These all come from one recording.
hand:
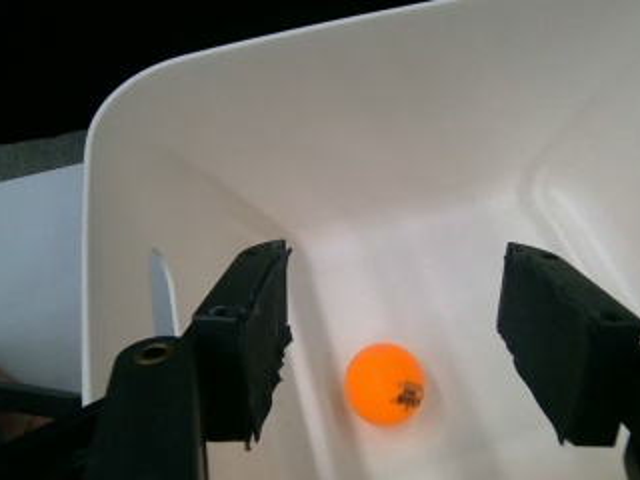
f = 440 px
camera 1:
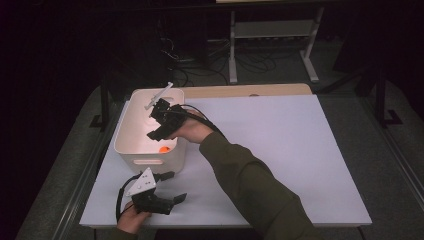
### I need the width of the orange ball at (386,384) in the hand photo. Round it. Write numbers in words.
four centimetres

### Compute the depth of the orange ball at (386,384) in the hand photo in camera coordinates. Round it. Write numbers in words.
twenty-two centimetres

